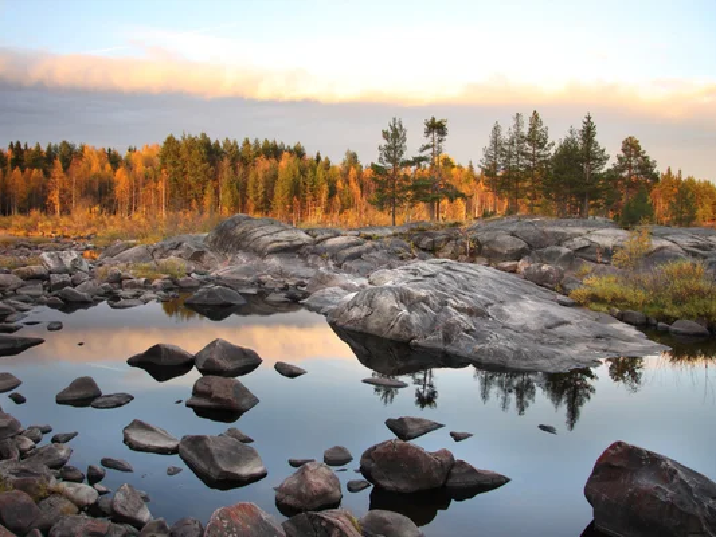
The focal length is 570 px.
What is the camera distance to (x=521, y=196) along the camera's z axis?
57.5 meters

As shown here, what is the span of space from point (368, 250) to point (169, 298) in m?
12.5

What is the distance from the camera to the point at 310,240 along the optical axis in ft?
104

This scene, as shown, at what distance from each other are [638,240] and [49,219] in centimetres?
5886

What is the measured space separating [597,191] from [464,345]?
3831 cm

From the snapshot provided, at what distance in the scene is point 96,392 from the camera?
33.1ft

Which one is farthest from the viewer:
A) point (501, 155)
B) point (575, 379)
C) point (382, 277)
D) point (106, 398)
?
point (501, 155)

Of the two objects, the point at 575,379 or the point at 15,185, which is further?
the point at 15,185

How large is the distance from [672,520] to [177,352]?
379 inches

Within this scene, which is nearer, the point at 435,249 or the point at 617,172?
the point at 435,249

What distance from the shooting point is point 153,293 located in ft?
73.4

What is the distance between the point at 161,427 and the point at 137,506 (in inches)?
115

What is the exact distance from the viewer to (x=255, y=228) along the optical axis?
32.0m

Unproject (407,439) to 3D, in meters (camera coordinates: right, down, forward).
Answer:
(0.76, 2.64, 8.87)

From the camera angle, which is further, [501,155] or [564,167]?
[501,155]

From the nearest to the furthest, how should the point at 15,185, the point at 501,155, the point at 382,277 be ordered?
1. the point at 382,277
2. the point at 501,155
3. the point at 15,185

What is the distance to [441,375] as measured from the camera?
41.1ft

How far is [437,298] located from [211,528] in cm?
1126

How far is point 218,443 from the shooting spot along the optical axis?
25.1 ft

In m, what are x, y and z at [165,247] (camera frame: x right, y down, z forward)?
(-10.63, -1.15, 31.46)

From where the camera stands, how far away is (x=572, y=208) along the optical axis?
55969 millimetres

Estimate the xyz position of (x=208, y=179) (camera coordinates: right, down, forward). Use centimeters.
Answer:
(-1998, -1197, 7634)

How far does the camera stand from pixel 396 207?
5379 centimetres
